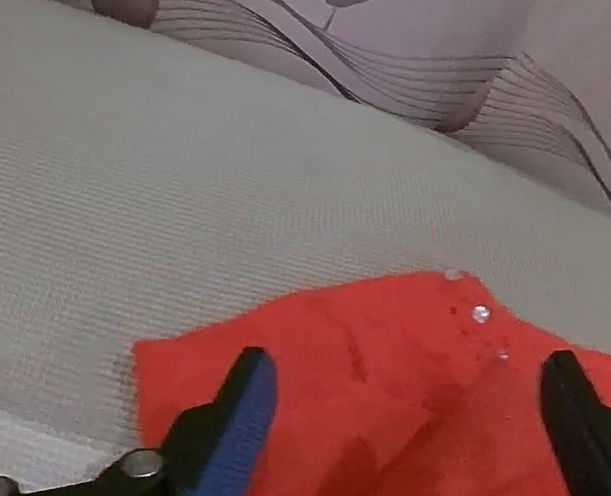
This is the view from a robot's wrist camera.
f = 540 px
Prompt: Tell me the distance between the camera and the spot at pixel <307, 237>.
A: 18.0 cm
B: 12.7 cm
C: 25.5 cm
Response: C: 25.5 cm

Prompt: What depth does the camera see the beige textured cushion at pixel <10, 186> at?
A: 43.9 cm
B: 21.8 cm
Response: B: 21.8 cm

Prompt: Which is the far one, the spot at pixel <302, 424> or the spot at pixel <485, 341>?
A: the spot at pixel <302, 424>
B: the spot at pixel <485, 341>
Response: B: the spot at pixel <485, 341>

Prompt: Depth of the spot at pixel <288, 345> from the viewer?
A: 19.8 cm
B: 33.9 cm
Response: A: 19.8 cm

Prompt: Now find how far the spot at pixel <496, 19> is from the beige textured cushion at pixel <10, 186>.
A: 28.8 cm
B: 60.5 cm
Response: A: 28.8 cm

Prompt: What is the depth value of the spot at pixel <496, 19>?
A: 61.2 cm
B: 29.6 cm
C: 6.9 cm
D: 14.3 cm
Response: B: 29.6 cm

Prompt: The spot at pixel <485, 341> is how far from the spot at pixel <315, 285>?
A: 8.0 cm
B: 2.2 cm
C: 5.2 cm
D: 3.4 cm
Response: A: 8.0 cm

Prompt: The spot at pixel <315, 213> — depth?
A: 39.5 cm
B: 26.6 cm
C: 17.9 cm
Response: B: 26.6 cm

